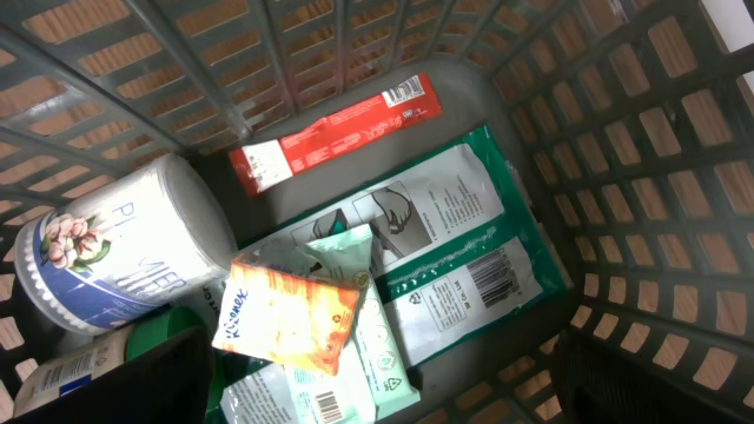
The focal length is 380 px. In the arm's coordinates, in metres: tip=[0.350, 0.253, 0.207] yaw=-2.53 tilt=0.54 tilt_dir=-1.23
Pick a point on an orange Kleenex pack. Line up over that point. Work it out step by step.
Orange Kleenex pack: pixel (290, 316)
Going straight down, the gripper lands at: (342, 284)
Error right in the picture ≈ -0.029 m
Error up in the picture ≈ -0.017 m
Picture right, in the arm's axes = (cos(yaw), sin(yaw)) = (cos(-2.53), sin(-2.53)) = (-0.819, -0.574)
Picture up, in the arm's axes = (-sin(yaw), cos(yaw)) = (0.574, -0.819)
Move = error right * picture right + error up * picture up = -0.029 * (-0.819, -0.574) + (-0.017) * (0.574, -0.819) = (0.014, 0.031) m
Target = tip + move = (0.350, 0.253) + (0.014, 0.031) = (0.364, 0.284) m
Distance to move = sqrt(0.014^2 + 0.031^2) = 0.034 m
Lined up before the move (within 0.02 m)? 0.034 >= 0.02, so no
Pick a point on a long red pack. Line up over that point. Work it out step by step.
Long red pack: pixel (336, 132)
Going straight down, the gripper lands at: (342, 284)
Error right in the picture ≈ -0.003 m
Error up in the picture ≈ 0.102 m
Picture right, in the arm's axes = (cos(yaw), sin(yaw)) = (cos(-2.53), sin(-2.53)) = (-0.819, -0.574)
Picture up, in the arm's axes = (-sin(yaw), cos(yaw)) = (0.574, -0.819)
Move = error right * picture right + error up * picture up = -0.003 * (-0.819, -0.574) + 0.102 * (0.574, -0.819) = (0.061, -0.082) m
Target = tip + move = (0.350, 0.253) + (0.061, -0.082) = (0.411, 0.171) m
Distance to move = sqrt(0.061^2 + (-0.082)^2) = 0.102 m
Lined up before the move (within 0.02 m)? 0.102 >= 0.02, so no
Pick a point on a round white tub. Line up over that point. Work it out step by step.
Round white tub: pixel (112, 252)
Going straight down, the gripper lands at: (342, 284)
Error right in the picture ≈ -0.116 m
Error up in the picture ≈ 0.019 m
Picture right, in the arm's axes = (cos(yaw), sin(yaw)) = (cos(-2.53), sin(-2.53)) = (-0.819, -0.574)
Picture up, in the arm's axes = (-sin(yaw), cos(yaw)) = (0.574, -0.819)
Move = error right * picture right + error up * picture up = -0.116 * (-0.819, -0.574) + 0.019 * (0.574, -0.819) = (0.106, 0.051) m
Target = tip + move = (0.350, 0.253) + (0.106, 0.051) = (0.456, 0.304) m
Distance to move = sqrt(0.106^2 + 0.051^2) = 0.118 m
Lined up before the move (within 0.02 m)? 0.118 >= 0.02, so no
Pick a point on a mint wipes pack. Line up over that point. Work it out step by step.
Mint wipes pack: pixel (377, 353)
Going straight down, the gripper lands at: (342, 284)
Error right in the picture ≈ 0.027 m
Error up in the picture ≈ -0.049 m
Picture right, in the arm's axes = (cos(yaw), sin(yaw)) = (cos(-2.53), sin(-2.53)) = (-0.819, -0.574)
Picture up, in the arm's axes = (-sin(yaw), cos(yaw)) = (0.574, -0.819)
Move = error right * picture right + error up * picture up = 0.027 * (-0.819, -0.574) + (-0.049) * (0.574, -0.819) = (-0.050, 0.025) m
Target = tip + move = (0.350, 0.253) + (-0.050, 0.025) = (0.300, 0.278) m
Distance to move = sqrt((-0.050)^2 + 0.025^2) = 0.056 m
Lined up before the move (within 0.02 m)? 0.056 >= 0.02, so no
